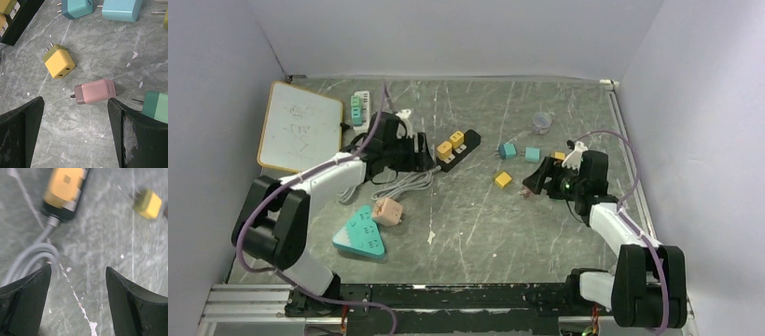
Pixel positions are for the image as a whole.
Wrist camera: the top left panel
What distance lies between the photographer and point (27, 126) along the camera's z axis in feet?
0.345

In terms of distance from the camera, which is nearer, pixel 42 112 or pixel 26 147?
pixel 26 147

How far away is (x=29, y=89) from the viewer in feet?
0.965

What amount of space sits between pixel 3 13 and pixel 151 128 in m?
0.348

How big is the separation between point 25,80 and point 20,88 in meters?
0.026

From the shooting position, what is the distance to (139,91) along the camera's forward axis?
18.5 cm

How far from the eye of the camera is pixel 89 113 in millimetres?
221

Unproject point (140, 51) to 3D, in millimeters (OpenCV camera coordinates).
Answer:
(75, -43, 184)

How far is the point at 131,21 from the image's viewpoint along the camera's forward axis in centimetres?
19.0

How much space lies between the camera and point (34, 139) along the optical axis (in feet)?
0.401

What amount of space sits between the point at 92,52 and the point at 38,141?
0.680 feet

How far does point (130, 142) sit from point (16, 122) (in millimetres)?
74

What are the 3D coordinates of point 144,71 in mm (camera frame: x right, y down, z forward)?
(79, -16, 182)

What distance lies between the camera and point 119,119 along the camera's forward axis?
10.6 centimetres

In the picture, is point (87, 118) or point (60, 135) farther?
point (60, 135)

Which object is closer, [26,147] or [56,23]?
[26,147]

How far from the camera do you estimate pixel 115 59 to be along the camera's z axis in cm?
20.0
